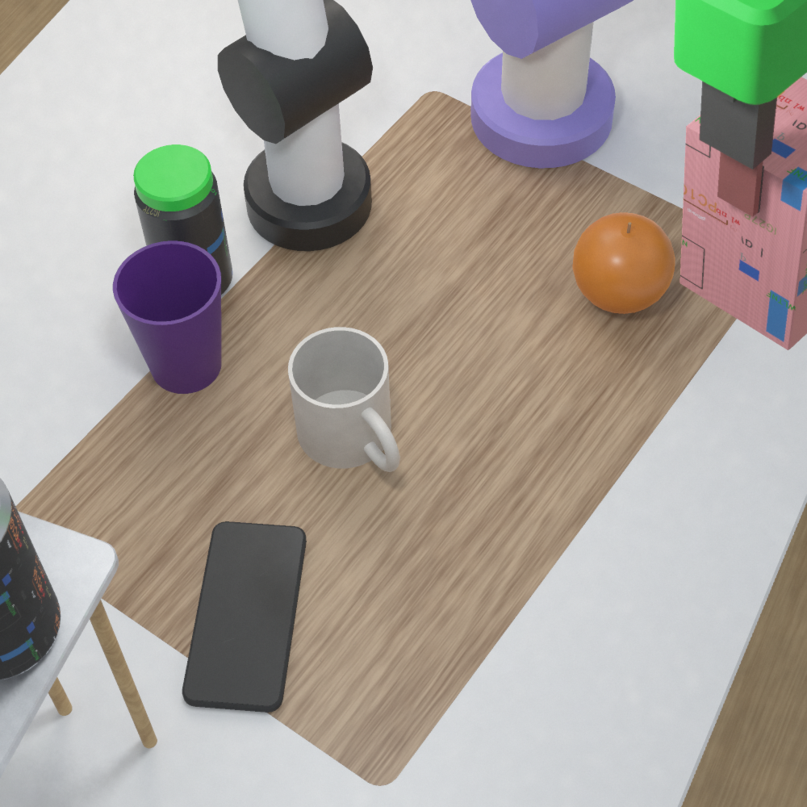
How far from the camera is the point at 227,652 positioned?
40.55 inches

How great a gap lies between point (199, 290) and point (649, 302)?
347 millimetres

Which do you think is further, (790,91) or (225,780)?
(225,780)

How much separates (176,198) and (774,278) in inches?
19.26

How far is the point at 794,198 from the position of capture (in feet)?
2.43

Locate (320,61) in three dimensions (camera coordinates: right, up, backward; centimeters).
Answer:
(-6.1, 25.3, -111.2)

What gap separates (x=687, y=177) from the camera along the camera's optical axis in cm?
79.4

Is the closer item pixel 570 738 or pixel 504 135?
pixel 570 738

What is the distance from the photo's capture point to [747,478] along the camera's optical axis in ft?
3.64

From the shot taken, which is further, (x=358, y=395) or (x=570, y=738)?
(x=358, y=395)

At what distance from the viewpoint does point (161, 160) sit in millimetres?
1130

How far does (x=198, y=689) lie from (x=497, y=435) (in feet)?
0.97

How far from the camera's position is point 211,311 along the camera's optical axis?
3.579ft

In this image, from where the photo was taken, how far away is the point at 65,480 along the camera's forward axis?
1.12 m

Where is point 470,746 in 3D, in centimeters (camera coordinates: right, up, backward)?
(4.5, -22.8, -99.7)

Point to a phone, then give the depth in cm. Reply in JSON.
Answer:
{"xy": [245, 617], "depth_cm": 104.5}

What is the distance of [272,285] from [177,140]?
19.0 centimetres

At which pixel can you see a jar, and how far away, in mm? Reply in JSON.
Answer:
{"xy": [181, 202], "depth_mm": 1112}

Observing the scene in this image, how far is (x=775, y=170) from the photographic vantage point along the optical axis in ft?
2.44
